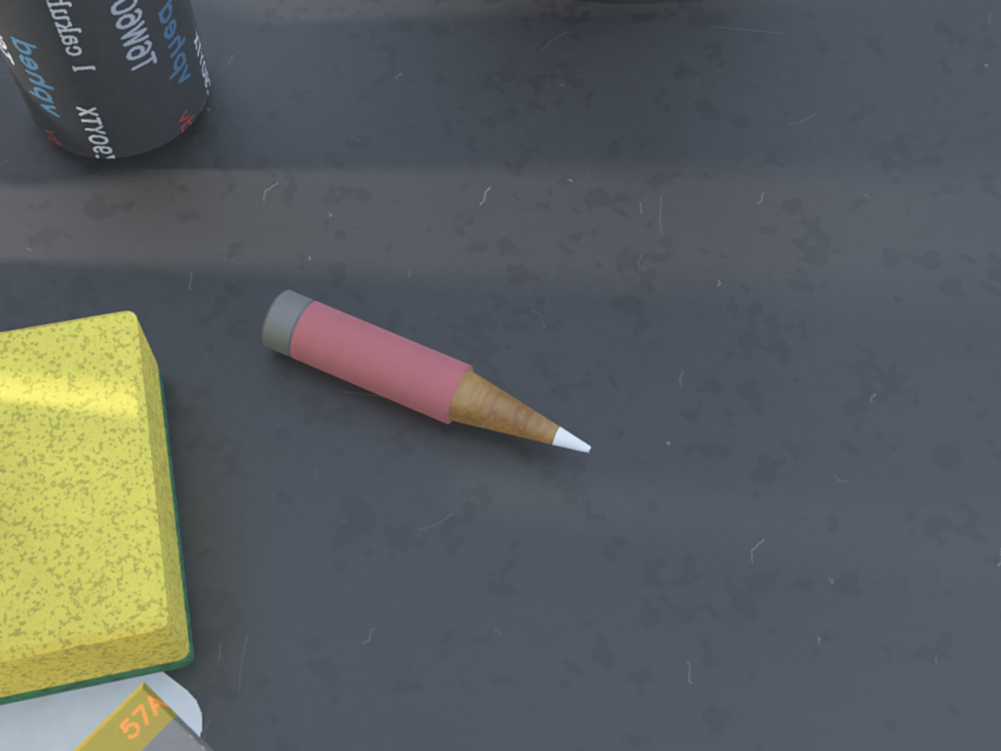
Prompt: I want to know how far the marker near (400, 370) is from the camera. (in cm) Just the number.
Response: 36.7

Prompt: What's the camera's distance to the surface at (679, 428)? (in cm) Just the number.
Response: 38.1

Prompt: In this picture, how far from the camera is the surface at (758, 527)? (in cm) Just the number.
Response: 36.7

